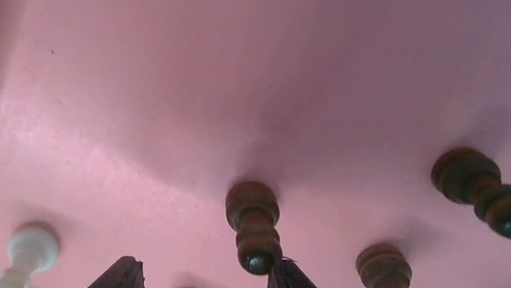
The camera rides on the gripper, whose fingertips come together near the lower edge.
- Please report the left/right offset of the dark brown pawn at <383, 270> from the gripper. Answer in a sentence.
- To line the gripper up with the dark brown pawn at <383, 270>, it needs to move 53 mm to the right.
- Along the approach axis only, how far from the fingertips to the dark brown pawn at <383, 270>? Answer in a sentence.
- Projected onto the approach axis, the distance from the fingertips to the dark brown pawn at <383, 270> comes to 20 mm.
